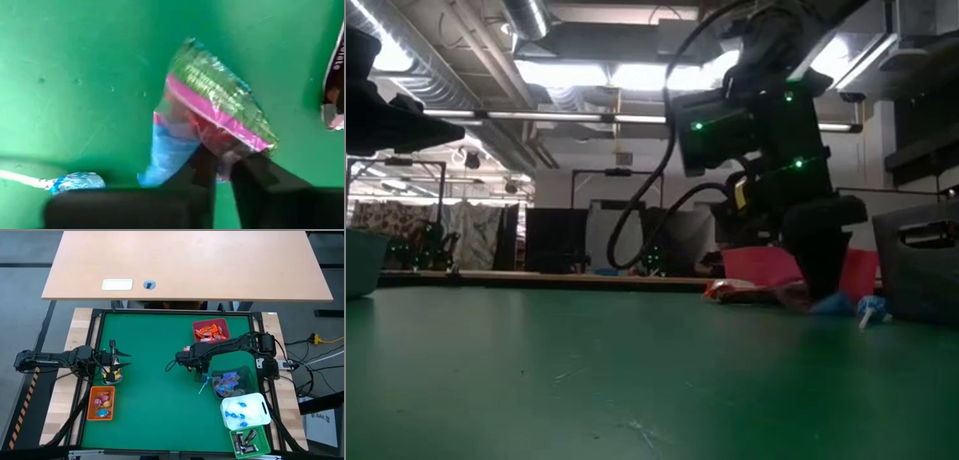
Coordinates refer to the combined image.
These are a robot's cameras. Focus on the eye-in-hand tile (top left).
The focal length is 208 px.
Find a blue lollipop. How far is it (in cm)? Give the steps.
Location: (76, 181)
Edges: (13, 181), (105, 185)
Apparent size = √((105 - 13)² + (185 - 181)²) = 92 px
Real size ≈ 4.9 cm
Distance = focal length × real size / apparent size = 208 × 4.9 / 92 = 11.1 cm
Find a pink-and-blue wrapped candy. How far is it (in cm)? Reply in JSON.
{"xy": [206, 108], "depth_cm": 7.7}
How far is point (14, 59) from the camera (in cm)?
7.7
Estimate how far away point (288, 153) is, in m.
0.116
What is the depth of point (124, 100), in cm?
9.0
